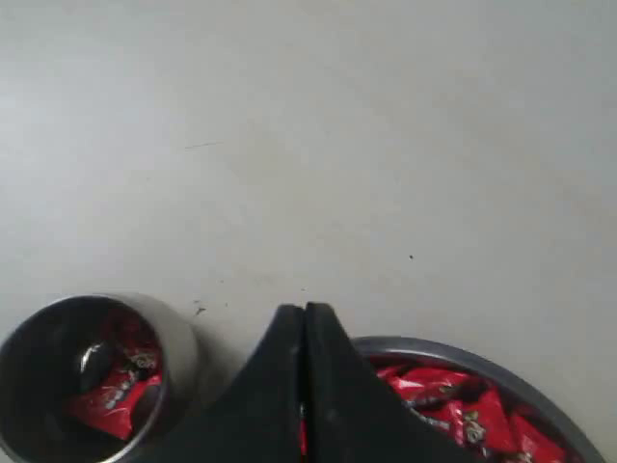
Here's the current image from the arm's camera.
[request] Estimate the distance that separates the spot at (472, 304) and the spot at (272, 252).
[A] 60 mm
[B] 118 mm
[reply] [B] 118 mm
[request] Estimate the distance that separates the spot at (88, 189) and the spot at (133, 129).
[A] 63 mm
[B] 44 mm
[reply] [B] 44 mm
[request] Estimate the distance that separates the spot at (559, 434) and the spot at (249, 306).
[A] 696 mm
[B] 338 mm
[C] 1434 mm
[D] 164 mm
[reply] [D] 164 mm
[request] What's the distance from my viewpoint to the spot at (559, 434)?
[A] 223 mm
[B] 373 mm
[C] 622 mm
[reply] [A] 223 mm
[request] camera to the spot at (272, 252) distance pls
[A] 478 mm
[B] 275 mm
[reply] [B] 275 mm
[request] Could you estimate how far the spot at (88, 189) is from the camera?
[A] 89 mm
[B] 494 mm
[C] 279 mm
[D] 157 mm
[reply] [C] 279 mm
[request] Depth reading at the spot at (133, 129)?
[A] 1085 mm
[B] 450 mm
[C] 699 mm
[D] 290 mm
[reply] [D] 290 mm
